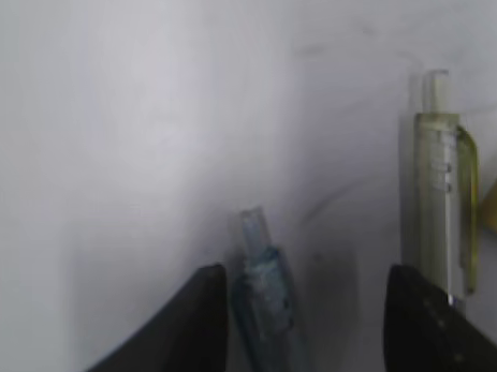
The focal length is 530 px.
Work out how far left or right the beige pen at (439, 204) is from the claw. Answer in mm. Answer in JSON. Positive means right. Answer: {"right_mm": 34}
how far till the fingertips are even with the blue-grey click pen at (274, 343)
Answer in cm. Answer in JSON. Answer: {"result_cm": 0.9}
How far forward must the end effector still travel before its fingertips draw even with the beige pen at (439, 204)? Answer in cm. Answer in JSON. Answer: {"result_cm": 2.1}
